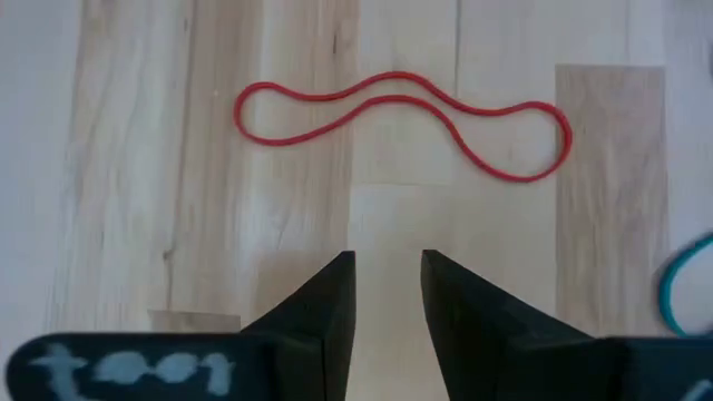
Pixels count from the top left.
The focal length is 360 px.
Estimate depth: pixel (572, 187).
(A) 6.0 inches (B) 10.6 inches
A
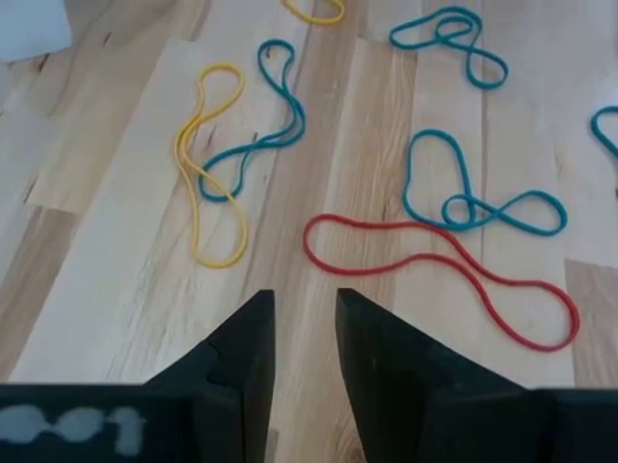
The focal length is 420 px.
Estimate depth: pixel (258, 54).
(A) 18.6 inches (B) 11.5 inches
B
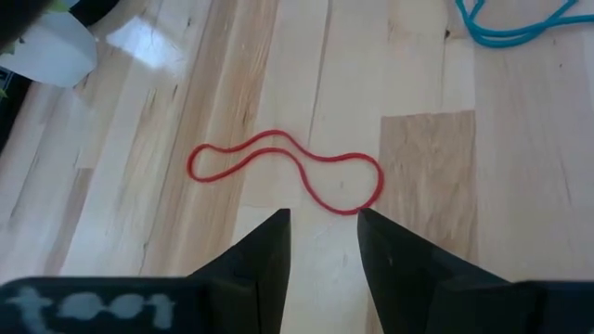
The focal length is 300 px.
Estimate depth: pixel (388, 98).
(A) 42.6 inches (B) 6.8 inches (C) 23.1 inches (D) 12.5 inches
B
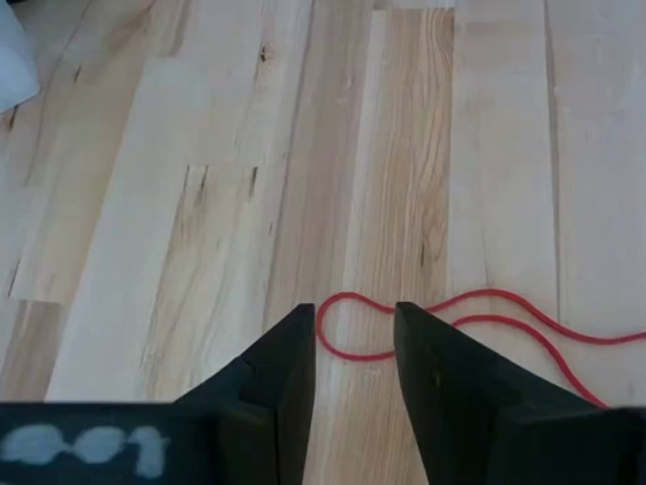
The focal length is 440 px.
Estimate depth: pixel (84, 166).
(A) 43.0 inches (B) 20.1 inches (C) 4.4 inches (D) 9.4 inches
D
